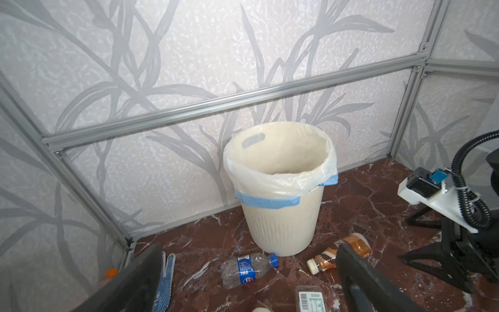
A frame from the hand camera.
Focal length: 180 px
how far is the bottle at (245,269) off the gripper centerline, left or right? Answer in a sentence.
I need to move sideways to line up with the bottle at (245,269), and the move is 0.6 centimeters to the left.
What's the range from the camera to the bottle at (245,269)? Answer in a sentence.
From where the picture was taken, the bottle at (245,269) is about 45.8 centimeters away.
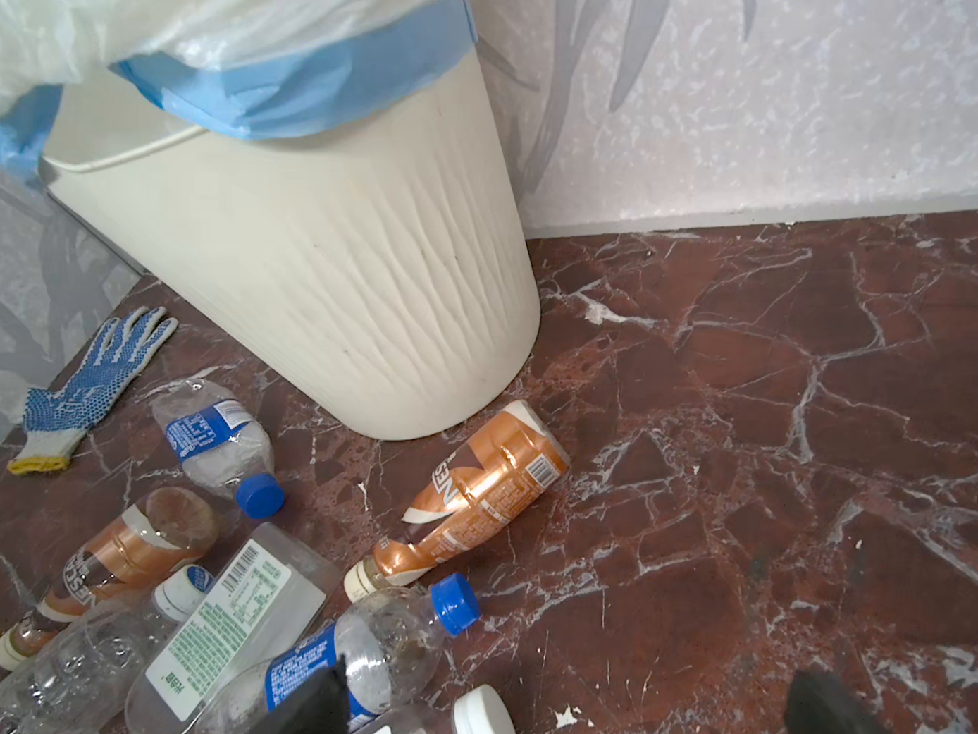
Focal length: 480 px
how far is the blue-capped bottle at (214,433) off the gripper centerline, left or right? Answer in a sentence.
I need to move sideways to line up with the blue-capped bottle at (214,433), and the move is 29.0 centimeters to the left.
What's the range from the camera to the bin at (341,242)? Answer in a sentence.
From where the picture was taken, the bin is about 24.8 centimeters away.
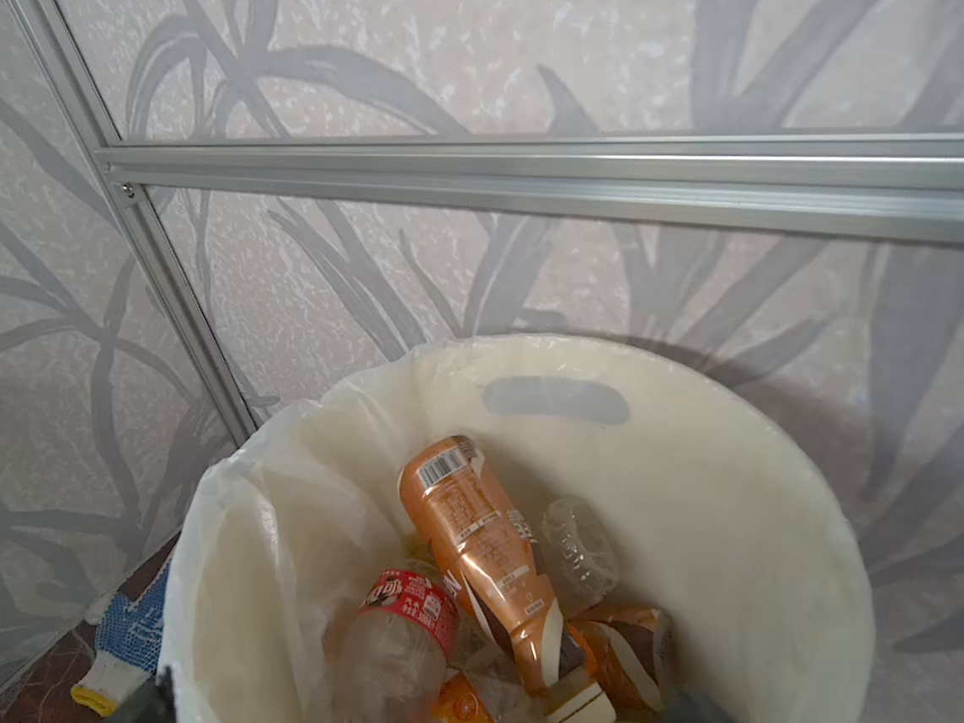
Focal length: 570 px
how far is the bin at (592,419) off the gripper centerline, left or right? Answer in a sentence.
I need to move sideways to line up with the bin, and the move is 11.1 centimeters to the right.
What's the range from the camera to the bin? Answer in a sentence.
From where the picture was taken, the bin is about 33.8 centimeters away.
